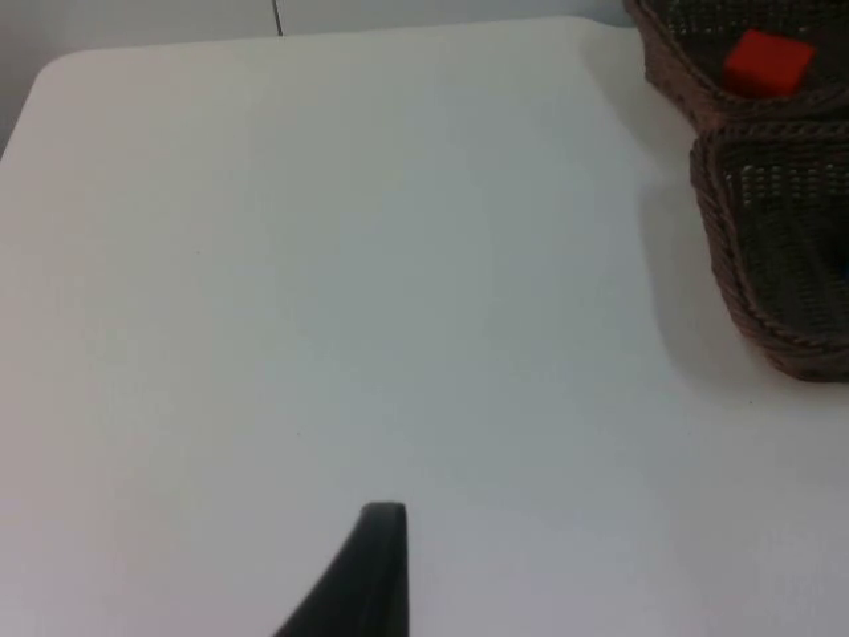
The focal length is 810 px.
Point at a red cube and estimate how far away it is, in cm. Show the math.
Position in the image: (767, 65)
Edge pixels: (728, 56), (802, 78)
Span in pixels = sqrt((802 - 728)^2 + (78 - 56)^2) = 77 px
True span: about 5.1 cm
Distance from the camera = focal length * true span / span in pixels = 810 * 5.1 / 77 = 53.6 cm
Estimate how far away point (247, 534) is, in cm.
43.2
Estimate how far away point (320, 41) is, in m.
0.741
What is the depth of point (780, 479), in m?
0.440
